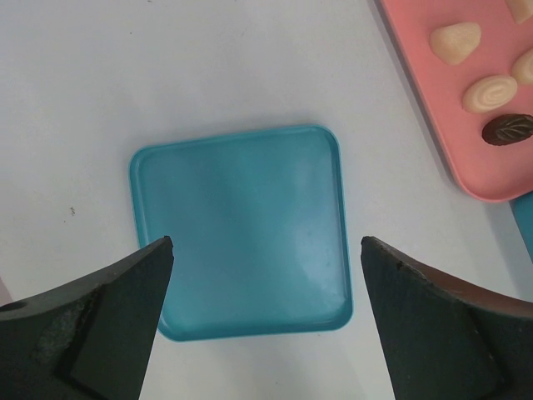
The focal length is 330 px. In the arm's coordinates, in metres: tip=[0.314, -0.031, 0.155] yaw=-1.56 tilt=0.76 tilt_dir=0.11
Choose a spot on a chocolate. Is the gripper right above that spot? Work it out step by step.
Chocolate: at (510, 128)
Spot straight below the gripper: (283, 201)
Gap right in the picture ≈ 0.179 m
Gap up in the picture ≈ 0.060 m
Picture right, in the arm's axes = (cos(yaw), sin(yaw)) = (cos(-1.56), sin(-1.56)) = (0.011, -1.000)
Picture up, in the arm's axes = (-sin(yaw), cos(yaw)) = (1.000, 0.011)
Move = gap right * picture right + gap up * picture up = 0.179 * (0.011, -1.000) + 0.060 * (1.000, 0.011) = (0.062, -0.178) m
Goal = tip + move = (0.314, -0.031) + (0.062, -0.178) = (0.376, -0.209) m
Length of the move = sqrt(0.062^2 + (-0.178)^2) = 0.188 m
Lined up (within 0.02 m)? 0.188 >= 0.02, so no
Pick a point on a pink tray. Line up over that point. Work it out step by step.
Pink tray: at (491, 172)
Spot straight below the gripper: (283, 201)
Gap right in the picture ≈ 0.175 m
Gap up in the picture ≈ 0.025 m
Picture right, in the arm's axes = (cos(yaw), sin(yaw)) = (cos(-1.56), sin(-1.56)) = (0.011, -1.000)
Picture up, in the arm's axes = (-sin(yaw), cos(yaw)) = (1.000, 0.011)
Move = gap right * picture right + gap up * picture up = 0.175 * (0.011, -1.000) + 0.025 * (1.000, 0.011) = (0.027, -0.175) m
Goal = tip + move = (0.314, -0.031) + (0.027, -0.175) = (0.341, -0.206) m
Length of the move = sqrt(0.027^2 + (-0.175)^2) = 0.177 m
Lined up to begin with (within 0.02 m)? 0.177 >= 0.02, so no
